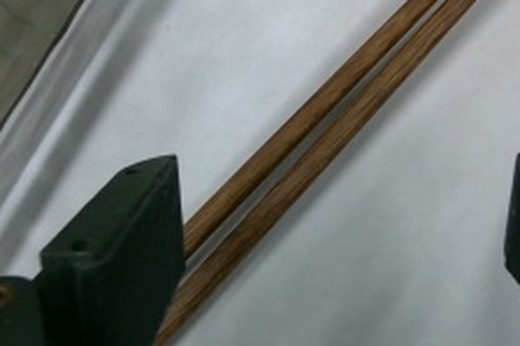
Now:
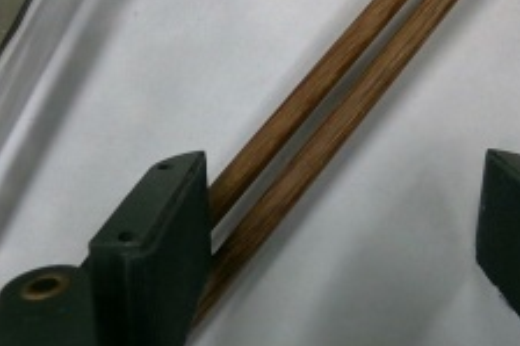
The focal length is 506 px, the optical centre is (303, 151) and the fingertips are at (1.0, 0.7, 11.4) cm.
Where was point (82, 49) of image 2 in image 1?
[119, 55]
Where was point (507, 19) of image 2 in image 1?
[487, 53]
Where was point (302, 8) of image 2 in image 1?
[313, 32]
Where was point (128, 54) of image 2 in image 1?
[159, 62]
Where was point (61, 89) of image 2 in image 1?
[99, 88]
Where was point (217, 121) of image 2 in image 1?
[233, 125]
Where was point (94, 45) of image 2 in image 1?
[129, 52]
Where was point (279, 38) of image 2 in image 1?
[292, 57]
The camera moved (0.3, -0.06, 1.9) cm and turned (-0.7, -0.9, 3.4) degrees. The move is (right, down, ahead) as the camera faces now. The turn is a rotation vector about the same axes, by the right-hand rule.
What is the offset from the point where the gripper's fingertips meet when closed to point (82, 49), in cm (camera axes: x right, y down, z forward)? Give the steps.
Match in image 1: (119, 55)
Lens distortion: small
With the camera's turn undone = (119, 55) rotated by (0.7, 0.9, -3.4) degrees = (122, 60)
Disparity in x = 122 - 82 = 40 px
Pixels from centre = 122 - 303 = -181 px
Depth = (focal length * move right - pixels from centre * move ahead) / disparity = (506 * 0.3 - (-181) * 1.9) / 40 = (151.8 - (-343.9)) / 40 = 495.7 / 40 = 12.4 cm
Right of the camera = (x - centre x) * depth / focal length = (82 - 303) * 12.4 / 506 = -5.4 cm
Down from the camera = (y - centre y) * depth / focal length = (49 - 151) * 12.4 / 506 = -2.5 cm
Offset = (right, down, depth) - fingertips = (-5.4, -2.5, 12.4) - (1.0, 0.7, 11.4) = (-6.4, -3.2, 1.0) cm
Between the fingers? no
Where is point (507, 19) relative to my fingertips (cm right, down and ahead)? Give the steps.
Match in image 1: (487, 53)
Lens distortion: small
With the camera's turn undone = (487, 53) rotated by (0.7, 0.9, -3.4) degrees = (490, 35)
Disparity in x = 490 - 507 = -17 px
Pixels from centre = 490 - 303 = 187 px
Depth = (focal length * move right - pixels from centre * move ahead) / disparity = (506 * 0.3 - 187 * 1.9) / (-17) = (151.8 - 355.3) / (-17) = -203.5 / (-17) = 12.0 cm
Right of the camera = (x - centre x) * depth / focal length = (507 - 303) * 12.0 / 506 = 4.8 cm
Down from the camera = (y - centre y) * depth / focal length = (19 - 151) * 12.0 / 506 = -3.1 cm
Offset = (right, down, depth) - fingertips = (4.8, -3.1, 12.0) - (1.0, 0.7, 11.4) = (3.8, -3.8, 0.6) cm
Between the fingers? no
